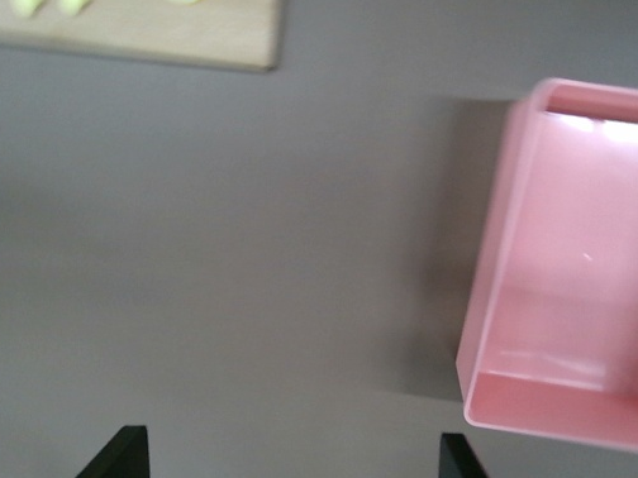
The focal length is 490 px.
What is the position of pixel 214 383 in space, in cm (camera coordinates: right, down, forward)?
(-12.6, 17.6, 58.8)

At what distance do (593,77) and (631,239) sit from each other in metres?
0.174

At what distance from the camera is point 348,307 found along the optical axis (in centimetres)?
55.5

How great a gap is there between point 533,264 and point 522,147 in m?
0.156

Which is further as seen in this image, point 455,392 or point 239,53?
point 455,392

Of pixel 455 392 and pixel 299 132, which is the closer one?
pixel 299 132

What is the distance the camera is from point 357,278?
1.794 ft

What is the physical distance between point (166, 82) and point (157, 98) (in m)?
0.019

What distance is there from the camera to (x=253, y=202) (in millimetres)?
540

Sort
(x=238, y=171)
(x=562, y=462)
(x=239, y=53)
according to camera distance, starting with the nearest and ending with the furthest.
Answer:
1. (x=239, y=53)
2. (x=238, y=171)
3. (x=562, y=462)

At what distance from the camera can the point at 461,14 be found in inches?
19.05

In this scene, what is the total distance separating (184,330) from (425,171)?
33.1 cm

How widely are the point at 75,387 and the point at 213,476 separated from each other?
20.6cm

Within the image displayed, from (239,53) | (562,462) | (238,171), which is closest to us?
(239,53)

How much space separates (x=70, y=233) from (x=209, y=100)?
223mm

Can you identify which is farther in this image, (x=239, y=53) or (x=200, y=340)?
(x=200, y=340)

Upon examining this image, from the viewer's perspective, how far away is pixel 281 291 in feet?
1.828

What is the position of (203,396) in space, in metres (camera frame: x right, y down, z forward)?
(-0.142, 0.193, 0.593)

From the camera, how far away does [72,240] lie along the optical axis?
56.5 centimetres

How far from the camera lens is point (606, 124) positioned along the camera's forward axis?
19.36 inches

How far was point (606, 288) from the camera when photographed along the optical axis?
0.524 m

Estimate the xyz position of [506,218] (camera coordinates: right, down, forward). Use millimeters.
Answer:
(167, -18, 432)

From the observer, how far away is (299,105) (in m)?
0.515
